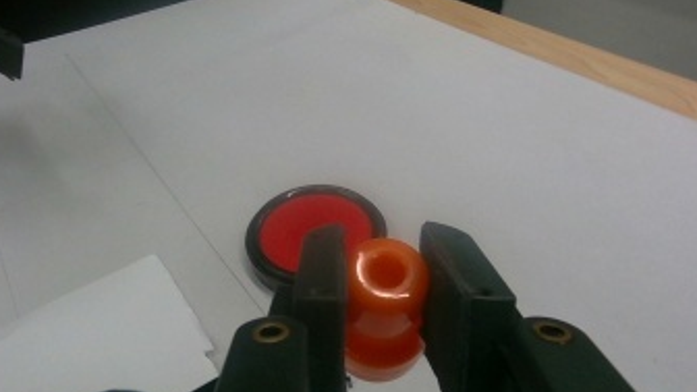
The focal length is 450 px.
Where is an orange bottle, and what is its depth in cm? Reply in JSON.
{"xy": [388, 276], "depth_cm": 9.4}
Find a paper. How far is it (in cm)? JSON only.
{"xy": [117, 337], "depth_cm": 19.9}
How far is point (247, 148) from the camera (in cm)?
29.5
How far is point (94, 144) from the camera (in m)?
0.306
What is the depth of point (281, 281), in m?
0.202
